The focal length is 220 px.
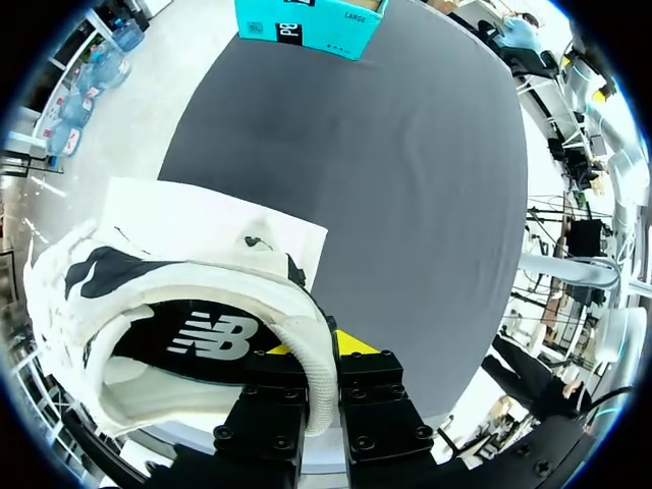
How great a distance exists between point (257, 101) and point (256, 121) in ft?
0.156

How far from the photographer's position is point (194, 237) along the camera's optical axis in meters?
0.198

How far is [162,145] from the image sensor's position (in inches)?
11.11

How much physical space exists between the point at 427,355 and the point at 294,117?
1.976 ft

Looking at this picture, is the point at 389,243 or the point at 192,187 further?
the point at 389,243

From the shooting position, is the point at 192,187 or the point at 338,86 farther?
the point at 338,86

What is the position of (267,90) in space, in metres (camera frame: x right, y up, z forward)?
(-0.108, 0.305, 0.318)

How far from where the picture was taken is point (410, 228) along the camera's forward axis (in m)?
0.396

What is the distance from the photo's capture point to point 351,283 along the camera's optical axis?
38.8 centimetres

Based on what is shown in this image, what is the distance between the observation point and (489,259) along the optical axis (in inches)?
17.79

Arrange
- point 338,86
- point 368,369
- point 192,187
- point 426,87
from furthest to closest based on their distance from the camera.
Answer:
point 426,87, point 338,86, point 192,187, point 368,369

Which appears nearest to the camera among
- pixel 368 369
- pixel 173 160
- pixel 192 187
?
pixel 368 369

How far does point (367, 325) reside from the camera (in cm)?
40.5

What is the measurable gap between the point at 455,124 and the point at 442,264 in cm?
34.9

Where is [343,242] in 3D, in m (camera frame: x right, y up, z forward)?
(0.034, 0.012, 0.377)

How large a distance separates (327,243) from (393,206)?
0.145 metres

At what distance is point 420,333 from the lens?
1.422 feet

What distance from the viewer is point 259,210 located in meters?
0.209

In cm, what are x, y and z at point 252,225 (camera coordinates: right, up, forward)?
(-7.3, 2.4, 20.8)

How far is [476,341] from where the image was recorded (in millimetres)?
486

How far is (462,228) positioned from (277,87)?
1.625ft

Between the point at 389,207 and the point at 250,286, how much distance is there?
347 millimetres

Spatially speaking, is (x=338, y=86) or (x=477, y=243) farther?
(x=477, y=243)
